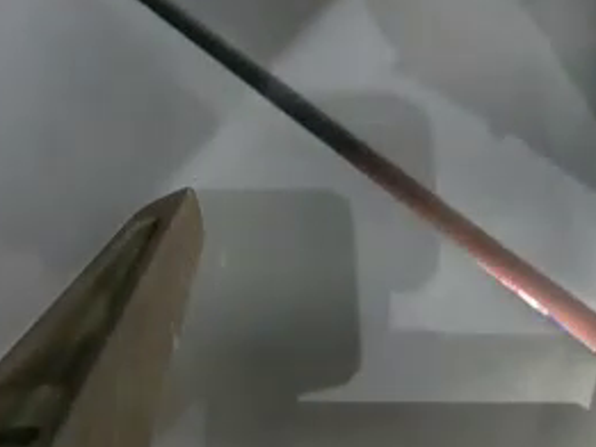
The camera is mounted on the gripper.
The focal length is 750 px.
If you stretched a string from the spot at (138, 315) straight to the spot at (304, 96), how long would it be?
Approx. 8.7 centimetres.
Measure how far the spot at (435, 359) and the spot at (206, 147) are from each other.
Approx. 7.1 centimetres.
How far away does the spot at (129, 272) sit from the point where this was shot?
Approx. 11.0 centimetres.
